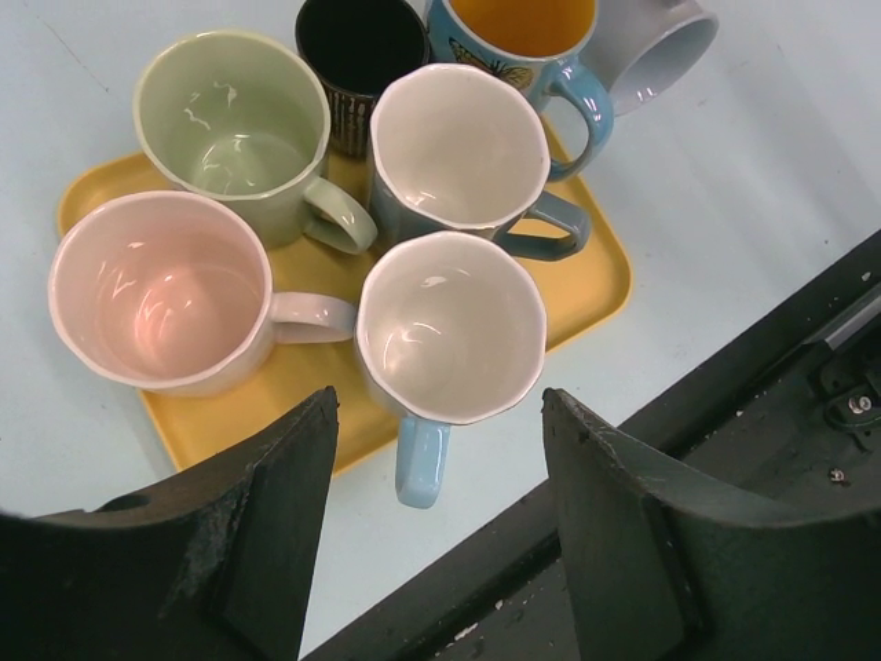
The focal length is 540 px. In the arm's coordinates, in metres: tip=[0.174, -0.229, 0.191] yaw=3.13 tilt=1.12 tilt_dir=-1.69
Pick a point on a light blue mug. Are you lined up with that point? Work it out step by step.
Light blue mug: at (527, 42)
Going straight down, the gripper lands at: (398, 419)
Offset right in the image ~ 0.075 m
Offset up in the image ~ 0.222 m
Image right, in the arm's axes = (cos(yaw), sin(yaw)) = (cos(3.13), sin(3.13)) = (-1.000, 0.012)
Image up, in the arm's axes = (-sin(yaw), cos(yaw)) = (-0.012, -1.000)
Move = offset right * image right + offset up * image up = 0.075 * (-1.000, 0.012) + 0.222 * (-0.012, -1.000) = (-0.078, -0.221) m
New position = tip + move = (0.174, -0.229) + (-0.078, -0.221) = (0.096, -0.450) m
Length of the move = sqrt((-0.078)**2 + (-0.221)**2) = 0.234 m
Lined up (within 0.02 m)? 0.234 >= 0.02, so no
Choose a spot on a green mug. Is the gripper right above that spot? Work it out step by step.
Green mug: at (230, 109)
Going straight down, the gripper lands at: (398, 419)
Offset right in the image ~ -0.092 m
Offset up in the image ~ 0.176 m
Image right, in the arm's axes = (cos(yaw), sin(yaw)) = (cos(3.13), sin(3.13)) = (-1.000, 0.012)
Image up, in the arm's axes = (-sin(yaw), cos(yaw)) = (-0.012, -1.000)
Move = offset right * image right + offset up * image up = -0.092 * (-1.000, 0.012) + 0.176 * (-0.012, -1.000) = (0.090, -0.177) m
New position = tip + move = (0.174, -0.229) + (0.090, -0.177) = (0.264, -0.406) m
Length of the move = sqrt(0.090**2 + (-0.177)**2) = 0.199 m
Lined up (within 0.02 m)? 0.199 >= 0.02, so no
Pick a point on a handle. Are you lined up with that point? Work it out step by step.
Handle: at (423, 439)
Going straight down, the gripper lands at: (398, 419)
Offset right in the image ~ 0.009 m
Offset up in the image ~ -0.009 m
Image right, in the arm's axes = (cos(yaw), sin(yaw)) = (cos(3.13), sin(3.13)) = (-1.000, 0.012)
Image up, in the arm's axes = (-sin(yaw), cos(yaw)) = (-0.012, -1.000)
Move = offset right * image right + offset up * image up = 0.009 * (-1.000, 0.012) + (-0.009) * (-0.012, -1.000) = (-0.009, 0.009) m
New position = tip + move = (0.174, -0.229) + (-0.009, 0.009) = (0.165, -0.220) m
Length of the move = sqrt((-0.009)**2 + 0.009**2) = 0.013 m
Lined up (within 0.02 m)? 0.013 < 0.02, so yes
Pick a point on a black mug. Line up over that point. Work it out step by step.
Black mug: at (359, 44)
Going straight down, the gripper lands at: (398, 419)
Offset right in the image ~ -0.022 m
Offset up in the image ~ 0.209 m
Image right, in the arm's axes = (cos(yaw), sin(yaw)) = (cos(3.13), sin(3.13)) = (-1.000, 0.012)
Image up, in the arm's axes = (-sin(yaw), cos(yaw)) = (-0.012, -1.000)
Move = offset right * image right + offset up * image up = -0.022 * (-1.000, 0.012) + 0.209 * (-0.012, -1.000) = (0.019, -0.209) m
New position = tip + move = (0.174, -0.229) + (0.019, -0.209) = (0.193, -0.438) m
Length of the move = sqrt(0.019**2 + (-0.209)**2) = 0.210 m
Lined up before moving (within 0.02 m)? 0.210 >= 0.02, so no
